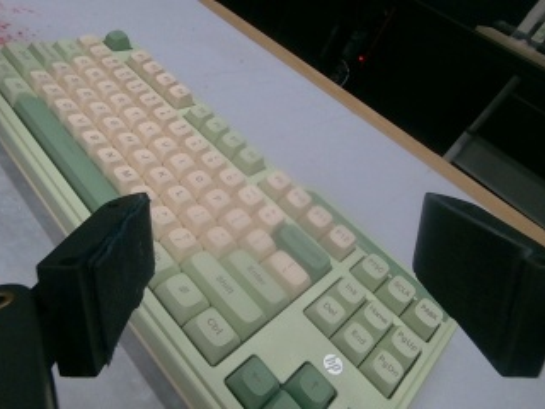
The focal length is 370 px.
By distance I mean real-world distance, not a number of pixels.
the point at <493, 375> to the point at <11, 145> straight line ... 347 millimetres
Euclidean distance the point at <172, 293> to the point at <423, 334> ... 140 millimetres
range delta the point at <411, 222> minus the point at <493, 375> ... 96 millimetres
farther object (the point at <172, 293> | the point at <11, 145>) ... The point at <11, 145>
